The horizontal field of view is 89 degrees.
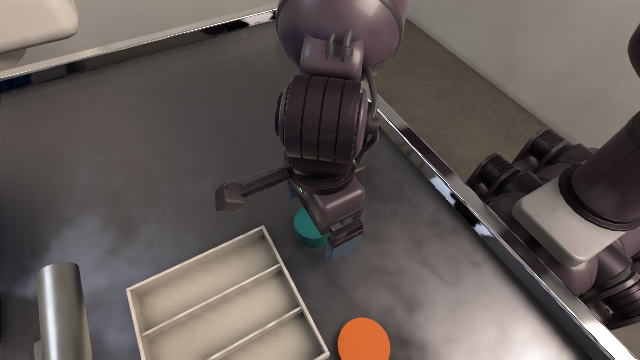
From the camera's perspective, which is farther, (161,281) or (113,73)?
(113,73)

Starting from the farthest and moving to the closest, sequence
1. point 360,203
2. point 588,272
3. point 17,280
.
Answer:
1. point 588,272
2. point 17,280
3. point 360,203

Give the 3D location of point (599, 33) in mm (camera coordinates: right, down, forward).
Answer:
(1229, -644, 1447)

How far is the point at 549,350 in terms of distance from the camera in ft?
1.28

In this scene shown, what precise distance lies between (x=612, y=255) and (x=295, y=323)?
80.4cm

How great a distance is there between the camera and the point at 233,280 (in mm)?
425

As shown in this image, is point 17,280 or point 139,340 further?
point 17,280

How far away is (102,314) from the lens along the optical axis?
1.322ft

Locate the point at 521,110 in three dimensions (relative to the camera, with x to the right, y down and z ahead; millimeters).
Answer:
(1152, -397, 1883)

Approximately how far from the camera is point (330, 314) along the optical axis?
16.09 inches

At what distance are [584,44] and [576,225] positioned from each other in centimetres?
120.4

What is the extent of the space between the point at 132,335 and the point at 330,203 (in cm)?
29.1

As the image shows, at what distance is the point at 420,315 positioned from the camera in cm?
41.0

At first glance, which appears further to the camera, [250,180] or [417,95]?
[417,95]

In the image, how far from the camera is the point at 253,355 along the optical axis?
1.234ft

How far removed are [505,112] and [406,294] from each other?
180.5cm

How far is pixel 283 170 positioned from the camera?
0.33 m

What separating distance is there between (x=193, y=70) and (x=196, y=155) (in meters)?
0.23

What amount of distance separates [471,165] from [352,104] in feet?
5.14

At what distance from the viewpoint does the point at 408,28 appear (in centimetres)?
235.6

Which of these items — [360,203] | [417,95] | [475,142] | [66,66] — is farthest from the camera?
[417,95]

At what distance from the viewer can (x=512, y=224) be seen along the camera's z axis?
0.85 meters

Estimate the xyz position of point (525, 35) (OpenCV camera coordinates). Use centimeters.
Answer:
(108.0, -76.0, 173.1)
